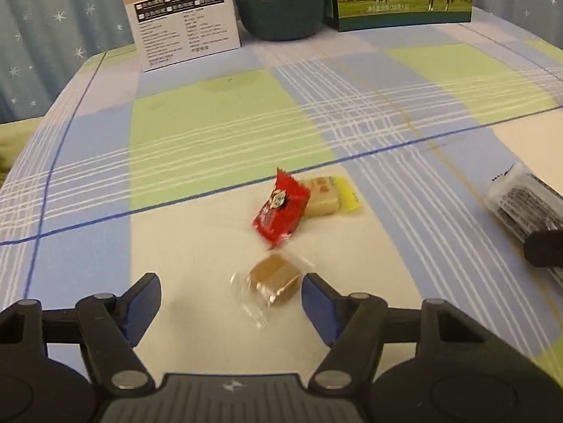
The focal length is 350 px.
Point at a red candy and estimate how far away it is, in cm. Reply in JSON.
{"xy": [281, 214], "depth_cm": 18.7}
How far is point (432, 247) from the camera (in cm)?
16.9
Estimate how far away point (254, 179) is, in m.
0.233
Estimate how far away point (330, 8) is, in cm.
42.6
